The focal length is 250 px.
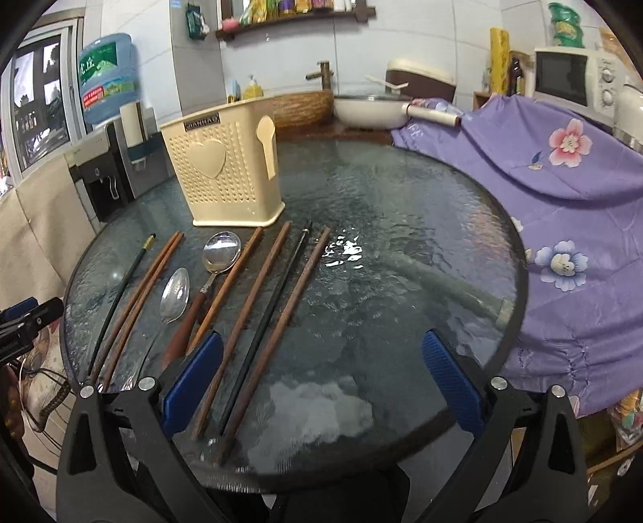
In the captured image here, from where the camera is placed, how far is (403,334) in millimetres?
174

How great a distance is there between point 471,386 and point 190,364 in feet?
0.330

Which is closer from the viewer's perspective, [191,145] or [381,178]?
[191,145]

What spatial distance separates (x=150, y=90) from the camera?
676mm

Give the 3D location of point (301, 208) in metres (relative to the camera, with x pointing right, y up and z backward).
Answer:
(-0.028, 0.071, -0.337)

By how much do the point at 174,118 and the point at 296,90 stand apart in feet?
1.969

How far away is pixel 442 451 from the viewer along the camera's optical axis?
4.05 inches

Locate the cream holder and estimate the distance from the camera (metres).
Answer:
[224,160], 0.254 metres

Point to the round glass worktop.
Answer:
[401,209]

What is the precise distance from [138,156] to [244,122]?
78.7 cm

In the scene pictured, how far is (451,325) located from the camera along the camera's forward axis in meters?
0.175

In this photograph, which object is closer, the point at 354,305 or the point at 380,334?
the point at 380,334

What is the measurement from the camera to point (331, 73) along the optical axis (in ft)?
2.925

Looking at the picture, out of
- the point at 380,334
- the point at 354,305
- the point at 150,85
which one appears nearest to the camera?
the point at 380,334

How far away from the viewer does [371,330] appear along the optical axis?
0.181 meters

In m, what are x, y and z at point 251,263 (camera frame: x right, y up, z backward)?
(-0.073, -0.004, -0.252)

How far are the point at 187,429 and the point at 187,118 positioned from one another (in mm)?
301

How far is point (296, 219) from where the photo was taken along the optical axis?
0.314 meters

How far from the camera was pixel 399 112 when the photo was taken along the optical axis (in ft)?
2.190
